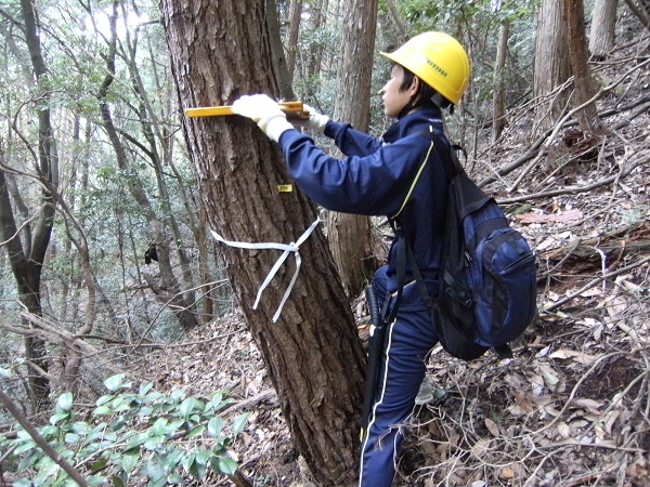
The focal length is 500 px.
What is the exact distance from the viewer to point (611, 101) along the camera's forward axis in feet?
20.8

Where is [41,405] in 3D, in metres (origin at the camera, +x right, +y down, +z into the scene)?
(-4.30, 2.46, 7.51)

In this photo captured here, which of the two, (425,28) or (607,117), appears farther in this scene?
(425,28)

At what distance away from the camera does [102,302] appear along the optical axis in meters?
9.65

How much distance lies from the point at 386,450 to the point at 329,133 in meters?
1.73

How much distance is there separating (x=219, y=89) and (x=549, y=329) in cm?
247

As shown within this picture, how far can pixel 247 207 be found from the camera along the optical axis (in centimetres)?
234

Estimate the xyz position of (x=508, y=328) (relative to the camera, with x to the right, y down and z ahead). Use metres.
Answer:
(0.79, 0.37, 2.14)

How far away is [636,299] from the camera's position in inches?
115

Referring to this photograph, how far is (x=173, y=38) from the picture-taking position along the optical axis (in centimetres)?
221

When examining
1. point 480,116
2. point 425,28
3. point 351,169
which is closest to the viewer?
point 351,169

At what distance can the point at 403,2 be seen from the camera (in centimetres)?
841

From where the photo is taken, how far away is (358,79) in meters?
4.48

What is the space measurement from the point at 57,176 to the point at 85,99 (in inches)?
131

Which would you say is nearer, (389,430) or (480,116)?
(389,430)

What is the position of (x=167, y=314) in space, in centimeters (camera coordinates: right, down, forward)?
(-356, 160, 1118)

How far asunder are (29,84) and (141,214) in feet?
17.6

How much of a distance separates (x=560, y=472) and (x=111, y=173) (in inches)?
419

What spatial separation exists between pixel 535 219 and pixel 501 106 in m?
4.43

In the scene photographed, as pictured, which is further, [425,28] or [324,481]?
[425,28]

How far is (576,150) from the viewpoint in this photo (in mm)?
5191

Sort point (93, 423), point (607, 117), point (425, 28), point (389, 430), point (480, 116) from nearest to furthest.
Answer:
point (389, 430), point (93, 423), point (607, 117), point (425, 28), point (480, 116)

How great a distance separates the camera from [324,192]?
2021 millimetres
